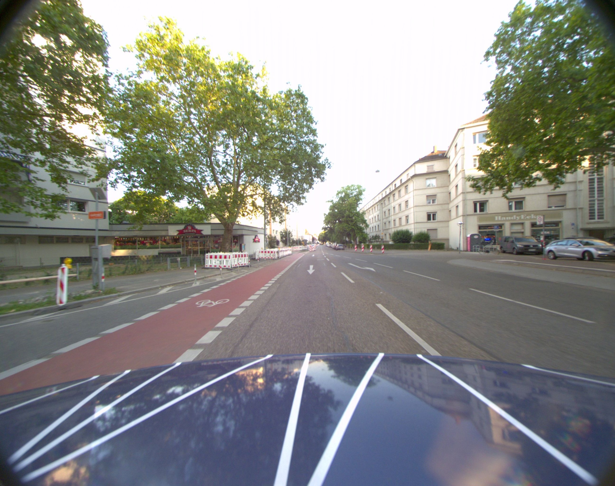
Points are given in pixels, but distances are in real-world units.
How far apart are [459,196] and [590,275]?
2409cm

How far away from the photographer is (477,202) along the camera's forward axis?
28.4 metres

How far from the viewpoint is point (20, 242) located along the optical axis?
1826cm

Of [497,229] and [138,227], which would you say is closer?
[138,227]

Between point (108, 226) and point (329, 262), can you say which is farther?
point (108, 226)

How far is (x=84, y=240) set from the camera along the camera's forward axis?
21782 mm

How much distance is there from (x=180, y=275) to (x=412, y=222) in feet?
129

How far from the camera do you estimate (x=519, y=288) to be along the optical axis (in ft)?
24.6

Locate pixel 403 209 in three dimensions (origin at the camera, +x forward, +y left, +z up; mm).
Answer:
(45353, -19797, 7443)

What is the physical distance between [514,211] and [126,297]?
3766 centimetres

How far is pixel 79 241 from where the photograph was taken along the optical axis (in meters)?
21.6

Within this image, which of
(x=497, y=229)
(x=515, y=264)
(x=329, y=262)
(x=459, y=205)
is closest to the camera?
(x=515, y=264)

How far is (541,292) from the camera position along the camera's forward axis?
7.12m

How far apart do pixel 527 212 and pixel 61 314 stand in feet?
129

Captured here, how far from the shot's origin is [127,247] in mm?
24037

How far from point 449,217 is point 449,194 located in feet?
13.0

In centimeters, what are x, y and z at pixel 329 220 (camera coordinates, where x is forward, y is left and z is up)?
(5895, -559, 687)

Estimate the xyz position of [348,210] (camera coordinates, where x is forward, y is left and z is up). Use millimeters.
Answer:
(52734, -9649, 8482)

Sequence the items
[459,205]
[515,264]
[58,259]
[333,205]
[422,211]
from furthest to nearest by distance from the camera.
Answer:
1. [333,205]
2. [422,211]
3. [459,205]
4. [58,259]
5. [515,264]

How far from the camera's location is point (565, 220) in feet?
81.8

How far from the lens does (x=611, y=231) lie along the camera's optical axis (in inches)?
927

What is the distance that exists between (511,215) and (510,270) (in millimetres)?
21596

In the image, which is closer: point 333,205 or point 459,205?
point 459,205
